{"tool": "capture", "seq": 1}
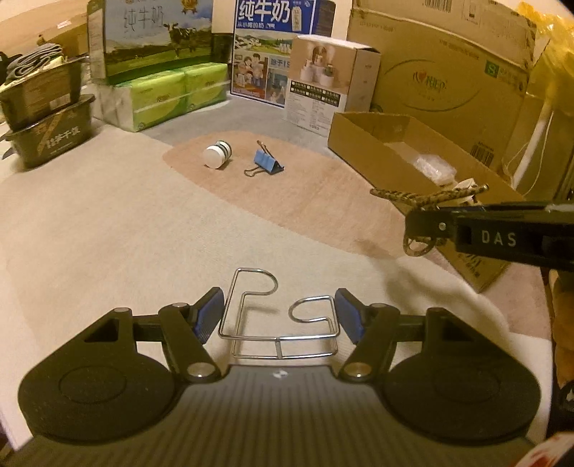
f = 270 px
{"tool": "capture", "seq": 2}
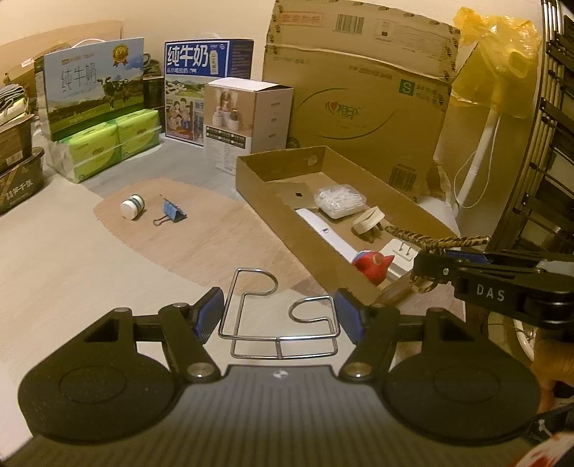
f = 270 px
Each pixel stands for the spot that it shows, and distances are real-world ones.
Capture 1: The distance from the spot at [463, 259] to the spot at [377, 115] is 31 cm.
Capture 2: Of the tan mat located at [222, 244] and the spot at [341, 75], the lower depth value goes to the tan mat located at [222, 244].
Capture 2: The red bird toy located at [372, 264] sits 28 cm from the camera.
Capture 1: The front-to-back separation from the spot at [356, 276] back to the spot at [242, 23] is 26 cm.
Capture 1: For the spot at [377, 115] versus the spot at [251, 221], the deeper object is the spot at [377, 115].
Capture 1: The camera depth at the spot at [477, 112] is 39 cm.
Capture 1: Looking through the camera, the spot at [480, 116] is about 39 cm away.
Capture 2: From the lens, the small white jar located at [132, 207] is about 37 cm away.
